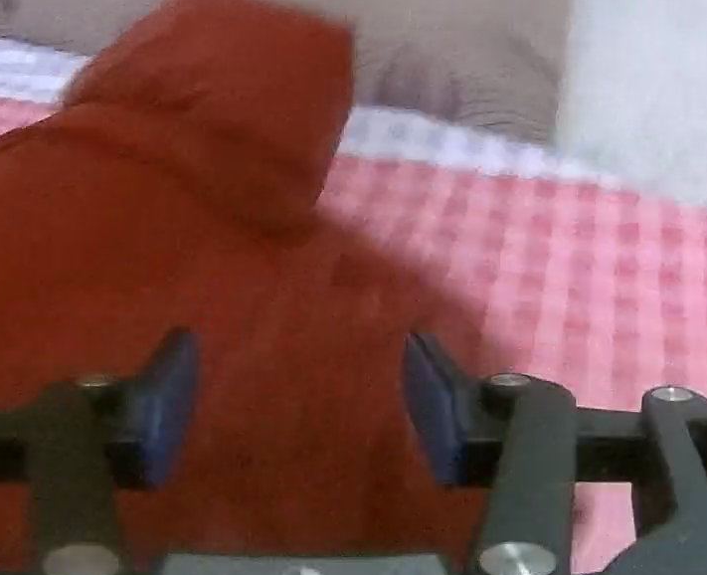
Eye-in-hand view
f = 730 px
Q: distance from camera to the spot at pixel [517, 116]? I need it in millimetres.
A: about 449 millimetres
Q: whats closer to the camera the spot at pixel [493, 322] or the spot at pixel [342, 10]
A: the spot at pixel [493, 322]
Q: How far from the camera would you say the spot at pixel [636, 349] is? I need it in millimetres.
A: about 338 millimetres
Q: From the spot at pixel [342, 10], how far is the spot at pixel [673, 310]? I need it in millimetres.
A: about 271 millimetres
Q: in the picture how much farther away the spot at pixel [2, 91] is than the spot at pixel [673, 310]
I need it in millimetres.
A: about 218 millimetres
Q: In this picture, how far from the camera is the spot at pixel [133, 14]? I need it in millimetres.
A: about 517 millimetres
